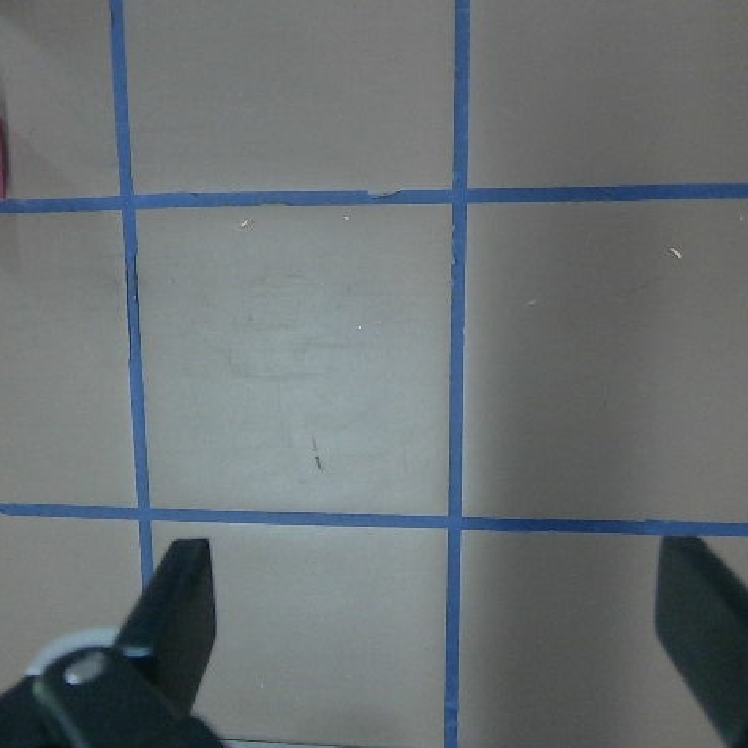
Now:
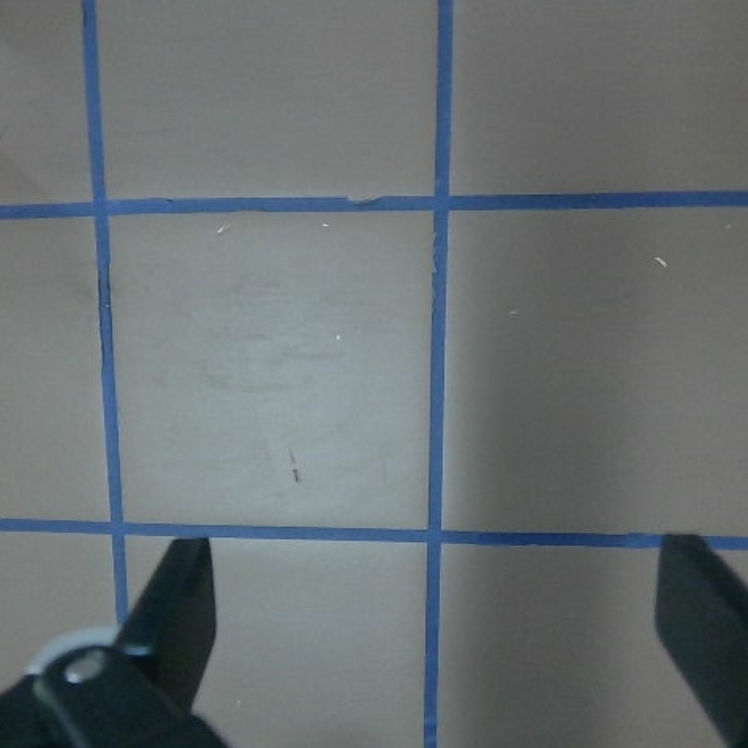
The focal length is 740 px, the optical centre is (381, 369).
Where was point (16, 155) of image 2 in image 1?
[47, 151]
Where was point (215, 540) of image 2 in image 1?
[240, 526]
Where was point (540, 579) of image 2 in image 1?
[557, 565]
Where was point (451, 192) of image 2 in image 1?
[469, 185]
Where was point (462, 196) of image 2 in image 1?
[479, 189]
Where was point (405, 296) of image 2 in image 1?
[425, 287]
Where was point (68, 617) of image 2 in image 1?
[95, 602]
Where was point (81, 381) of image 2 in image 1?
[109, 371]
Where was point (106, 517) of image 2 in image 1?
[133, 503]
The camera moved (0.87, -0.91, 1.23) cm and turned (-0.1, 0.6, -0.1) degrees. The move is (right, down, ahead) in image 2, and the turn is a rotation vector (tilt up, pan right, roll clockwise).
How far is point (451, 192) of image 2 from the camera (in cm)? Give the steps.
Match in image 1: (469, 185)
Lens distortion: small
Without the rotation = (469, 185) rotated by (0.1, -0.6, 0.1) degrees = (462, 184)
Parallax in x = 462 - 451 = 11 px
Pixels from centre = 462 - 381 = 81 px
Depth = (focal length * move right - pixels from centre * move ahead) / parallax = (740 * 0.87 - 81 * 1.23) / 11 = (643.8 - 99.63) / 11 = 544.17 / 11 = 49.5 cm
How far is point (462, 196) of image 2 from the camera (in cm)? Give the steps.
Match in image 1: (479, 189)
Lens distortion: small
Without the rotation = (479, 189) rotated by (0.1, -0.6, 0.1) degrees = (471, 188)
Parallax in x = 471 - 462 = 9 px, too small to triangulate
Depth by eye ≈ 49.9 cm
